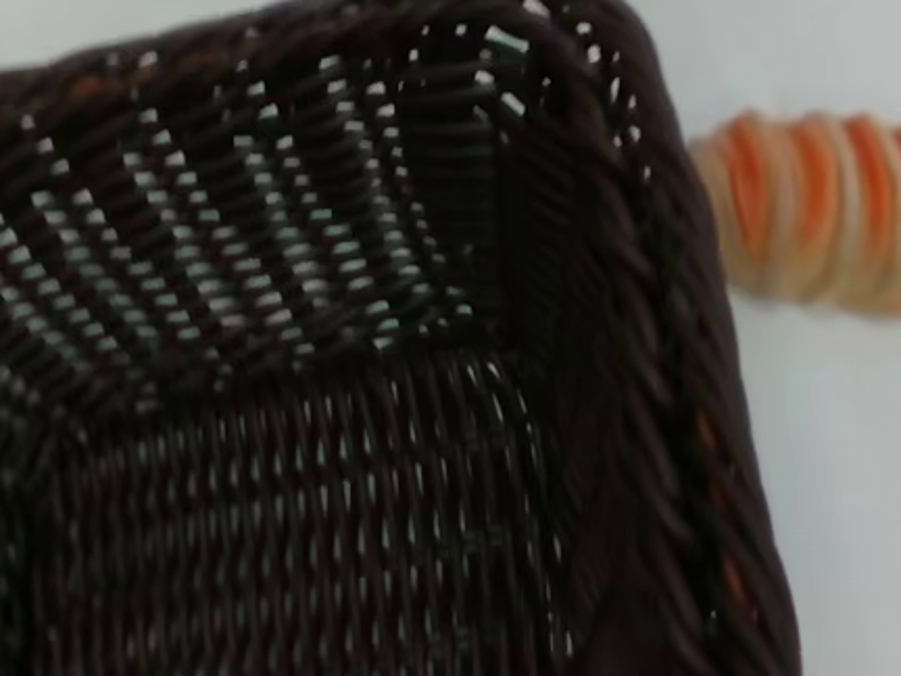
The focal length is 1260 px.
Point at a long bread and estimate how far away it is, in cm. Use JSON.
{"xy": [887, 209], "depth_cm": 39.0}
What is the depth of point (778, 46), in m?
0.45
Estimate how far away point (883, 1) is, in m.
0.47
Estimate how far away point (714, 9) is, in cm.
45.4
